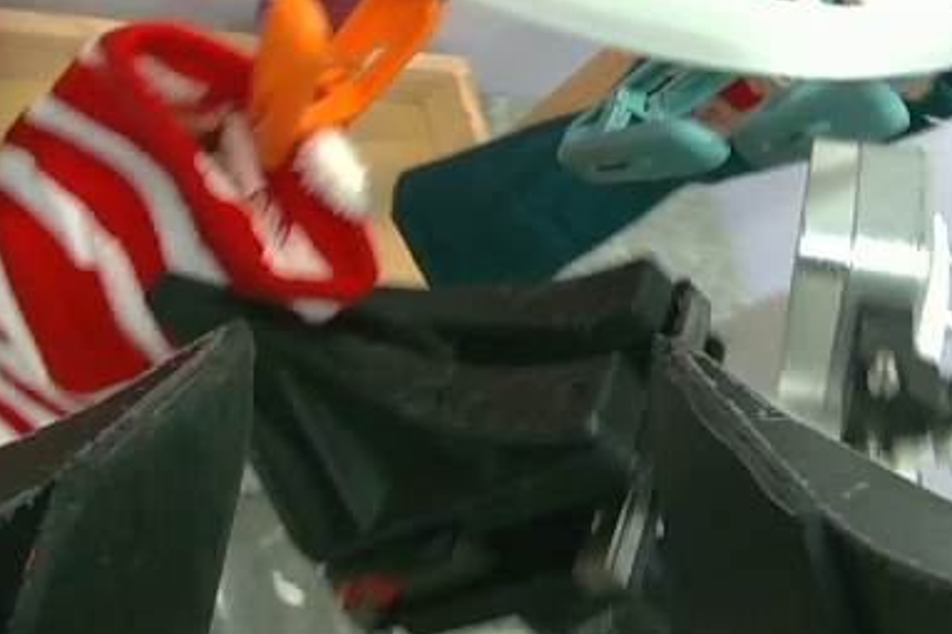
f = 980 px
If this photo were rotated 360 degrees, which side would the orange clip at pixel 319,80 be on, left or right?
=> left
Does moving the teal clip at pixel 637,133 to the image centre require increasing its x-coordinate?
=> no
If a push sent the orange clip at pixel 319,80 sliding toward the teal clip at pixel 637,133, which direction would it head from the camera's viewpoint, left or right?
=> right
